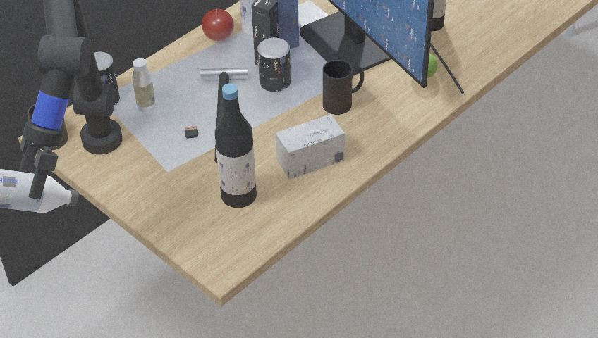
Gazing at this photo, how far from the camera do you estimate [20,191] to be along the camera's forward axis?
188.7 centimetres

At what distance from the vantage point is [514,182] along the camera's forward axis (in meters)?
3.359

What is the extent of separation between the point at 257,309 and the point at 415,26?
1.070 m

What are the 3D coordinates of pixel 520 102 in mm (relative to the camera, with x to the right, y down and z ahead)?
(746, -225, 3619)

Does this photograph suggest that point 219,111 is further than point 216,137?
Yes

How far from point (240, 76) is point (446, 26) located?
1.775ft

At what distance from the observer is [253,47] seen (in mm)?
2624

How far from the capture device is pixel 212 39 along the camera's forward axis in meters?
2.623

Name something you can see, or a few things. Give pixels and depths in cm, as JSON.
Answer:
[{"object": "monitor", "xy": [376, 34], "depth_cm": 248.2}, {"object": "box", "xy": [310, 146], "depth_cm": 226.7}]

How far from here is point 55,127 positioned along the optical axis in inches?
74.21

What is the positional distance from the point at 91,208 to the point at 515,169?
4.356ft

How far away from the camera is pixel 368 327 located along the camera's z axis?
2980 millimetres

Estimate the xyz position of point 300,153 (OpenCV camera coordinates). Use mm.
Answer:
(4, -32, 2268)

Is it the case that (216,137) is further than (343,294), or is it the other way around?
(343,294)

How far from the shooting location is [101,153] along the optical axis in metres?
2.365

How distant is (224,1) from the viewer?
10.385 feet

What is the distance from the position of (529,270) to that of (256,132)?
1.105 meters

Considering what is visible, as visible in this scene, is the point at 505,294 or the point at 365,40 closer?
the point at 365,40
